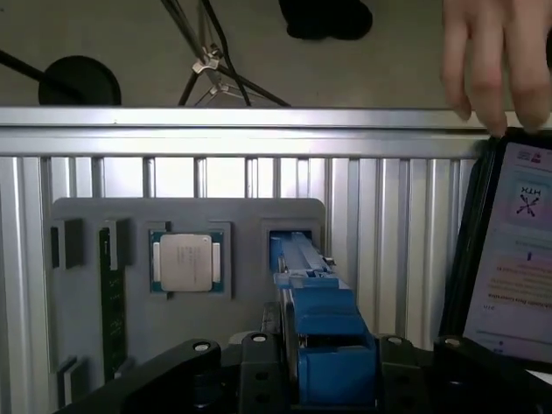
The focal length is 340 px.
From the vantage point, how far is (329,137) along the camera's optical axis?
10.55 inches

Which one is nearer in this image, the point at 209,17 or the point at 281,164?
the point at 281,164

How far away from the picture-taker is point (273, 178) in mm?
268

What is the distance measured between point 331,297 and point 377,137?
0.619ft

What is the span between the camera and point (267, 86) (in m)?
1.071

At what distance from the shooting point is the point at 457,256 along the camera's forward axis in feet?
0.885

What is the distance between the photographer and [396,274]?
0.898 feet

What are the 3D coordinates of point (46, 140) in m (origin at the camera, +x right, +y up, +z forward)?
(-0.177, 0.051, 0.264)

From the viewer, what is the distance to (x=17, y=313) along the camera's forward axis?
0.271 m

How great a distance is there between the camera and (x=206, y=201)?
26.1 cm

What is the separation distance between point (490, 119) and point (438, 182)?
63 mm

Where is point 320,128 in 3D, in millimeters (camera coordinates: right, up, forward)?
(35, 61, 268)

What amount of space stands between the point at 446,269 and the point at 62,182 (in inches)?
12.30

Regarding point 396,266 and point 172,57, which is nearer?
point 396,266

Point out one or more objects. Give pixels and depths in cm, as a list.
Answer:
- disk (317, 317): 10.1 cm
- square silver chip (185, 262): 24.9 cm

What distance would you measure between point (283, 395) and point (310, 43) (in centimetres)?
113.5

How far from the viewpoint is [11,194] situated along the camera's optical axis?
266 mm
